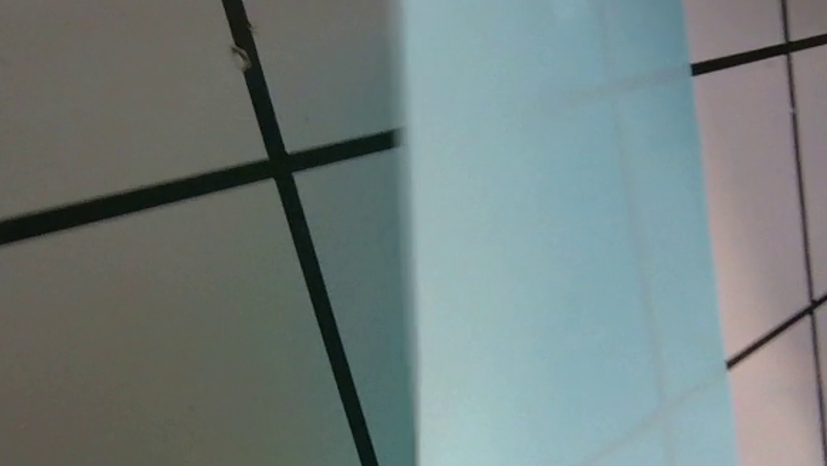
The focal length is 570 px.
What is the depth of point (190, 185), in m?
0.103
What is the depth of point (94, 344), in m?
0.097
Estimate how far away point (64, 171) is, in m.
0.093
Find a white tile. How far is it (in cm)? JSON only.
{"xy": [743, 103], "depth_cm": 19.0}
